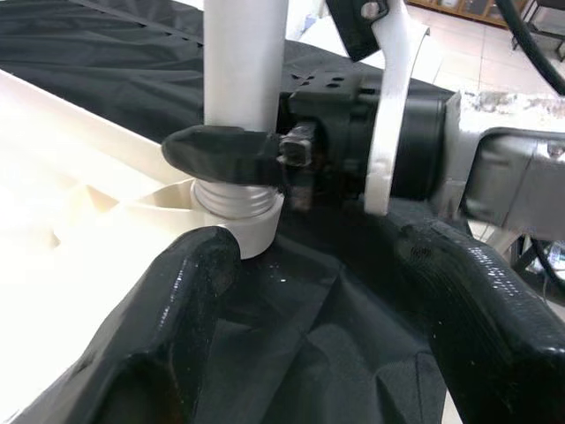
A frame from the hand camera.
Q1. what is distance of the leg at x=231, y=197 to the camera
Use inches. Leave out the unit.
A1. 6.9

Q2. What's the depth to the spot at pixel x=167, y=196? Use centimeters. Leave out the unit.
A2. 19.9

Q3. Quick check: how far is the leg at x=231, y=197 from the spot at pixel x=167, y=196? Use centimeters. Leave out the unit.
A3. 4.5

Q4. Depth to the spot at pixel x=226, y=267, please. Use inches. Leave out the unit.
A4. 3.6

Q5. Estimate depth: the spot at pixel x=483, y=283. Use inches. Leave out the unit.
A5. 2.6

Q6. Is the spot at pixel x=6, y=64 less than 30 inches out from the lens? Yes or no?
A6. Yes

